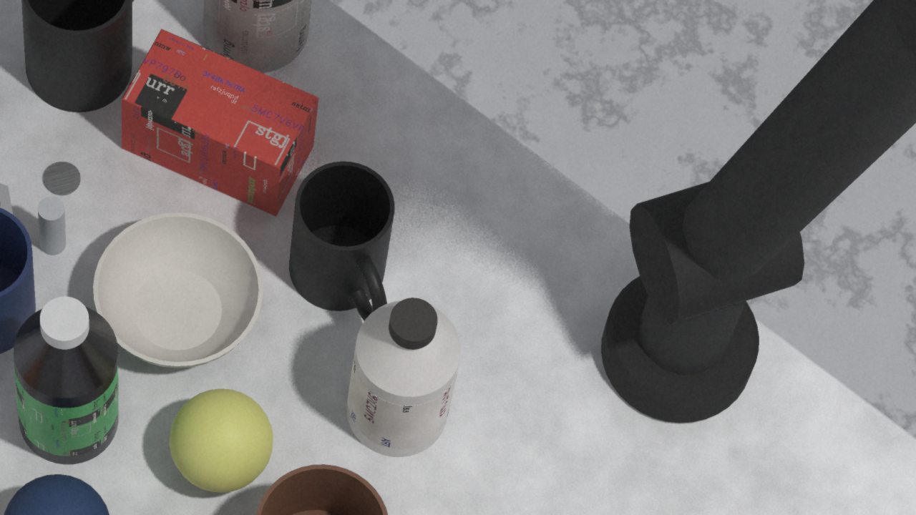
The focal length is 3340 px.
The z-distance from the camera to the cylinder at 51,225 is two hundred twenty-one centimetres.
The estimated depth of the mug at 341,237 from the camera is two hundred twenty-seven centimetres.
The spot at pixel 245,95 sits two hundred twenty-three centimetres from the camera.
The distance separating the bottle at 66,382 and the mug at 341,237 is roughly twenty-seven centimetres.
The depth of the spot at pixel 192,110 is two hundred twenty-three centimetres.
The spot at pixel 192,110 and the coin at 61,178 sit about eleven centimetres from each other.
